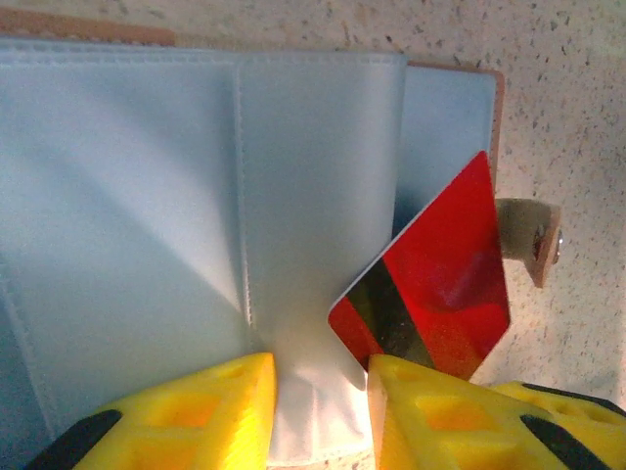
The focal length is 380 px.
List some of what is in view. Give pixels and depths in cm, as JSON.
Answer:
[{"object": "card holder", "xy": [148, 196], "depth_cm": 7.1}]

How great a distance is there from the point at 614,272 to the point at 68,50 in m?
0.269

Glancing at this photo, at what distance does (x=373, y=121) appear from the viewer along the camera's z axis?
8.2 centimetres

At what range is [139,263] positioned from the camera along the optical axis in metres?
0.074

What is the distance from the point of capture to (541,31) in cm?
13.3

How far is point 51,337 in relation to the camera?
0.069 meters

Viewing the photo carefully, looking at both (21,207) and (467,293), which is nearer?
(21,207)

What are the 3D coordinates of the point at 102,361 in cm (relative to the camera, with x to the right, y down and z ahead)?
(-4.1, 2.5, 7.3)

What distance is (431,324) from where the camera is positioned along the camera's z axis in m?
0.106

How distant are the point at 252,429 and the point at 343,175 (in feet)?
0.175

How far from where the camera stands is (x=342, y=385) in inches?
3.84

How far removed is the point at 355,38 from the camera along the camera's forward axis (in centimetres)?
9.2

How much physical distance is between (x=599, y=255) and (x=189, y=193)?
0.710ft

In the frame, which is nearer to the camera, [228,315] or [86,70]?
[86,70]

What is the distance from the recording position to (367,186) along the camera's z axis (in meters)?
0.084

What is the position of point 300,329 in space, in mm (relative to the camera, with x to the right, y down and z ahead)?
(-3, 23, 91)

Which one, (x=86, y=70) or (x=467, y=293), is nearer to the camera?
(x=86, y=70)
